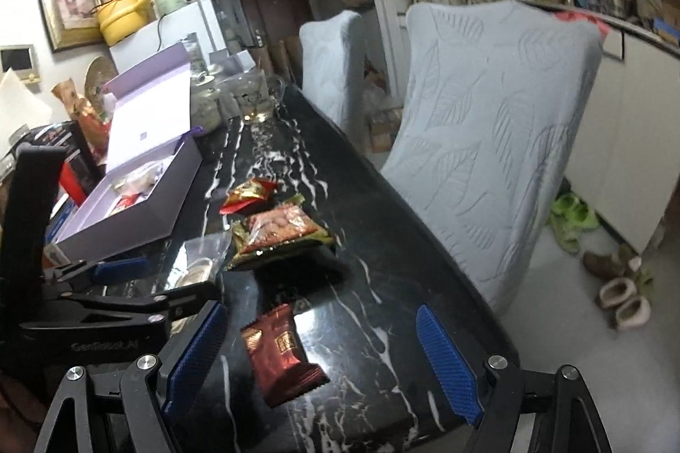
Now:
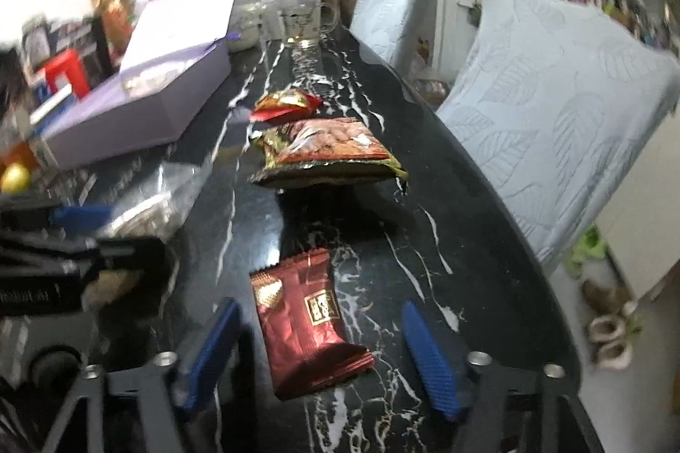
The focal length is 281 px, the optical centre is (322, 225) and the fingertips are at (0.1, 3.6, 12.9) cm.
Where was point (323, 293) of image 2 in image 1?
[285, 333]
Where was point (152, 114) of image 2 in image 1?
[145, 218]
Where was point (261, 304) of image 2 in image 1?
[250, 348]
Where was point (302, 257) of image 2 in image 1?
[272, 312]
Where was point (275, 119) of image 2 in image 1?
[239, 211]
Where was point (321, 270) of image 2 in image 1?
[284, 319]
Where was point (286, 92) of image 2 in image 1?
[245, 183]
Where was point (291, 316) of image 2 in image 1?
[268, 351]
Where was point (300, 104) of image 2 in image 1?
[256, 195]
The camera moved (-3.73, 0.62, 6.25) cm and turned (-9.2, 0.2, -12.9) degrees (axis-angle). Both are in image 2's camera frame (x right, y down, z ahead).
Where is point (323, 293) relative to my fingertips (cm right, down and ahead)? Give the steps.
Same point in image 1: (285, 333)
Lens distortion: small
Without the rotation = (285, 333) rotated by (9.2, -0.2, 12.9) degrees = (268, 274)
Parallax in x = 268 - 323 = -55 px
Pixels from centre = 268 - 322 = -54 px
Depth = (focal length * move right - pixels from centre * move ahead) / parallax = (281 * (-3.73) - (-54) * 6.25) / (-55) = (-1048.13 - (-337.5)) / (-55) = -710.63 / (-55) = 12.9 cm
Right of the camera = (x - centre x) * depth / focal length = (323 - 322) * 12.9 / 281 = 0.0 cm
Down from the camera = (y - centre y) * depth / focal length = (293 - 225) * 12.9 / 281 = 3.1 cm
From the fingertips = (right, down, depth) - fingertips = (0.0, 3.1, 12.9) - (0.1, 3.6, 12.9) = (-0.1, -0.5, 0.0) cm
Between the fingers? yes
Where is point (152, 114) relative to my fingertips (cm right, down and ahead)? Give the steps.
Same point in image 1: (145, 218)
Lens distortion: too large to triangulate
Depth by eye ~ 22.7 cm
Right of the camera ~ -16.9 cm
Down from the camera ~ -11.1 cm
From the fingertips = (right, down, depth) - fingertips = (-16.9, -11.1, 22.7) - (0.1, 3.6, 12.9) = (-17.0, -14.7, 9.8) cm
Between the fingers? no
